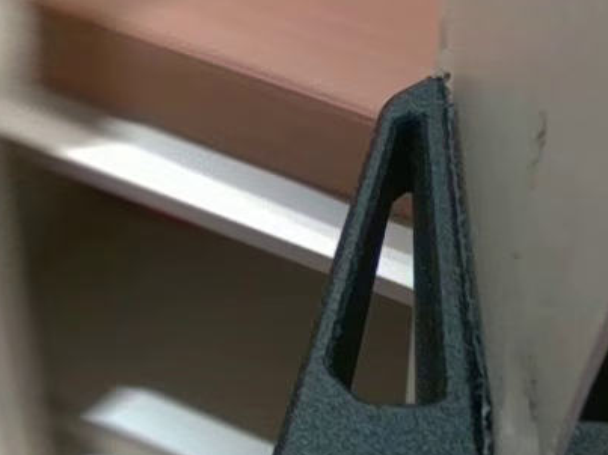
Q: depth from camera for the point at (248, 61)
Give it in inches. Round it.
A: 27 in.
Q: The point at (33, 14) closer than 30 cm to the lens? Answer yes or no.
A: No.
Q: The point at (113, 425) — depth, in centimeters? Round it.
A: 100 cm.
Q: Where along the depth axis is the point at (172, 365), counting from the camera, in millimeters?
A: 1043 mm.
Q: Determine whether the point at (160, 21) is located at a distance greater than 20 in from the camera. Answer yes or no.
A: Yes.
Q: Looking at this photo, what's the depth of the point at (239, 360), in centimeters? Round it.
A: 105 cm.
